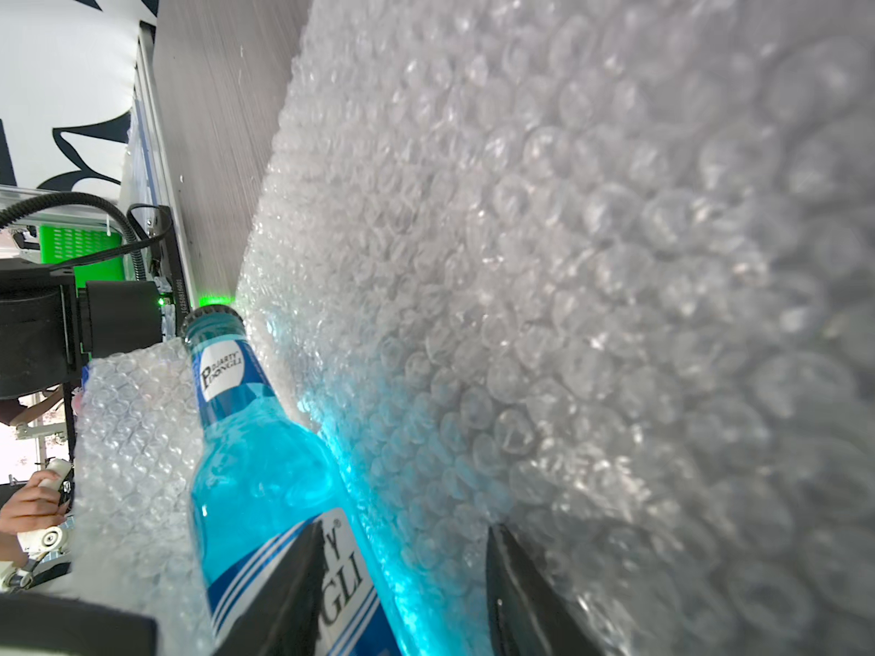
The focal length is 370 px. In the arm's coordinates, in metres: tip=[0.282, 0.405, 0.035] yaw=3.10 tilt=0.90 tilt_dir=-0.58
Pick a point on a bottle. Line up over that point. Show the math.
Bottle: at (267, 484)
Spot straight below the gripper: (458, 515)
Offset right in the picture ~ -0.053 m
Offset up in the picture ~ 0.001 m
Picture right, in the arm's axes = (cos(yaw), sin(yaw)) = (cos(3.10), sin(3.10)) = (-0.999, 0.042)
Picture up, in the arm's axes = (-sin(yaw), cos(yaw)) = (-0.042, -0.999)
Move = offset right * picture right + offset up * picture up = -0.053 * (-0.999, 0.042) + 0.001 * (-0.042, -0.999) = (0.053, -0.003) m
Goal = tip + move = (0.282, 0.405) + (0.053, -0.003) = (0.335, 0.402) m
Length of the move = sqrt(0.053**2 + (-0.003)**2) = 0.053 m
Lined up to begin with (within 0.02 m)? 0.053 >= 0.02, so no
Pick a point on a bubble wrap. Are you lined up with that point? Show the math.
Bubble wrap: at (595, 290)
Spot straight below the gripper: (458, 515)
Offset right in the picture ~ 0.038 m
Offset up in the picture ~ 0.059 m
Picture right, in the arm's axes = (cos(yaw), sin(yaw)) = (cos(3.10), sin(3.10)) = (-0.999, 0.042)
Picture up, in the arm's axes = (-sin(yaw), cos(yaw)) = (-0.042, -0.999)
Move = offset right * picture right + offset up * picture up = 0.038 * (-0.999, 0.042) + 0.059 * (-0.042, -0.999) = (-0.040, -0.057) m
Goal = tip + move = (0.282, 0.405) + (-0.040, -0.057) = (0.242, 0.348) m
Length of the move = sqrt((-0.040)**2 + (-0.057)**2) = 0.070 m
Lined up (within 0.02 m)? 0.070 >= 0.02, so no
